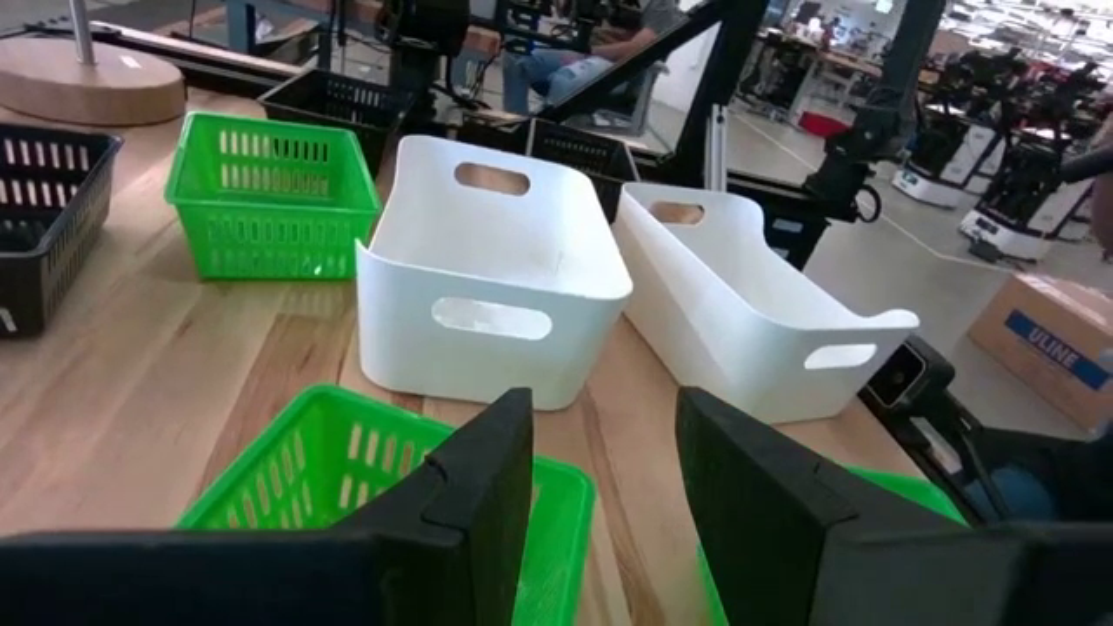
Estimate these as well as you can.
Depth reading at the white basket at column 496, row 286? approximately 0.260 m
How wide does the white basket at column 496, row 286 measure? approximately 0.125 m
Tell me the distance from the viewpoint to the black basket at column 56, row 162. approximately 0.334 m
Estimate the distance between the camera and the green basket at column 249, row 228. approximately 0.320 m
